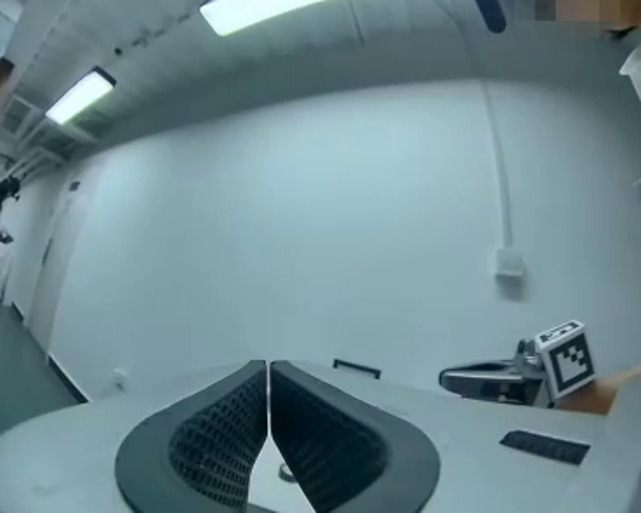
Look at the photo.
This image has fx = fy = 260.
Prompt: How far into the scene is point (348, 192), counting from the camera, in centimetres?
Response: 109.3 cm

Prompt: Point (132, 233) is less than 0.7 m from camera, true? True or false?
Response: False

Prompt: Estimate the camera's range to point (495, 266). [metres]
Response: 0.868 m

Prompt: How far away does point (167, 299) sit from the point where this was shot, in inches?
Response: 48.8 in

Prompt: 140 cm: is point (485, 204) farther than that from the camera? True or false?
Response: False

